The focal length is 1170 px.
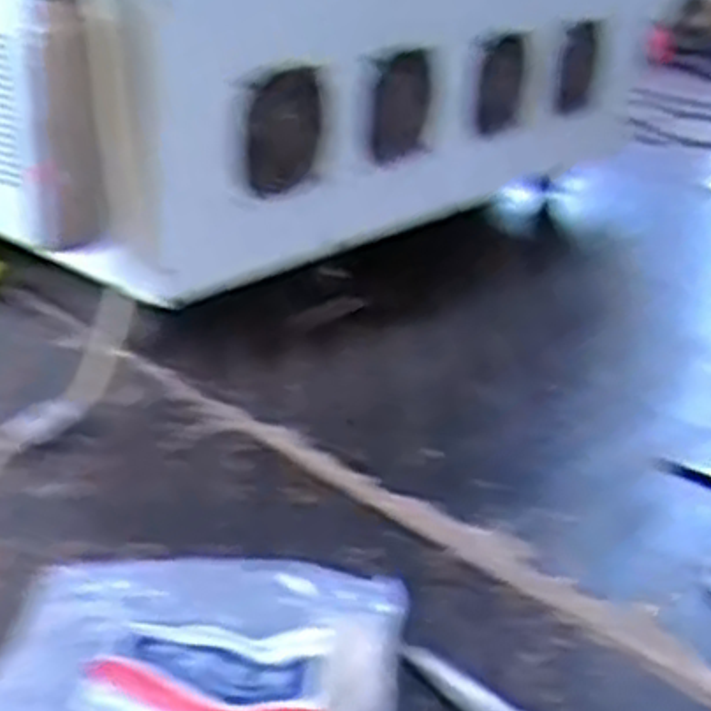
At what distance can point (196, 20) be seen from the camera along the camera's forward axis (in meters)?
1.111

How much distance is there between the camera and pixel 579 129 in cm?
148.3

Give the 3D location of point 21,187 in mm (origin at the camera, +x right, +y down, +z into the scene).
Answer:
(-297, -150, 1061)

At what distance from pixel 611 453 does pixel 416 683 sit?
0.329 meters

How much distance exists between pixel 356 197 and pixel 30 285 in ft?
1.016

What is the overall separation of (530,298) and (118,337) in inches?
21.07

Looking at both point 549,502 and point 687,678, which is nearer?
point 687,678

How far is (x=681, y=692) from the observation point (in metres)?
0.639

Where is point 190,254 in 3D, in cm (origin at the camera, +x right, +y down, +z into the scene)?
(-14.7, -9.1, 105.9)

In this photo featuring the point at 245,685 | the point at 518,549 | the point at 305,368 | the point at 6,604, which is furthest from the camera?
the point at 305,368

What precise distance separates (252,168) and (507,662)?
0.528 meters

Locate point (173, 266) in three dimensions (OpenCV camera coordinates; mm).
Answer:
(-160, -79, 1043)

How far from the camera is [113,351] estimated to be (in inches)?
36.54

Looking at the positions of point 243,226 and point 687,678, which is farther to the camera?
point 243,226

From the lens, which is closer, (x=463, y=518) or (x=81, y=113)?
(x=463, y=518)

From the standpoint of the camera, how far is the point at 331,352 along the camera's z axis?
0.990 meters

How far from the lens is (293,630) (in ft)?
2.173

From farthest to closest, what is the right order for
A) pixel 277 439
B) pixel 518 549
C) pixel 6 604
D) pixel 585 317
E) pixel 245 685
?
1. pixel 585 317
2. pixel 277 439
3. pixel 518 549
4. pixel 6 604
5. pixel 245 685

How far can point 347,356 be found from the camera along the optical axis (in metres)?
0.982

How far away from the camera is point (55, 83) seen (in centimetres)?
90.5

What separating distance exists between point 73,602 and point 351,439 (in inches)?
10.02

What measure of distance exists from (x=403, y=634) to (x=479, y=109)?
0.717 meters

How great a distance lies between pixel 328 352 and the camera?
3.252ft
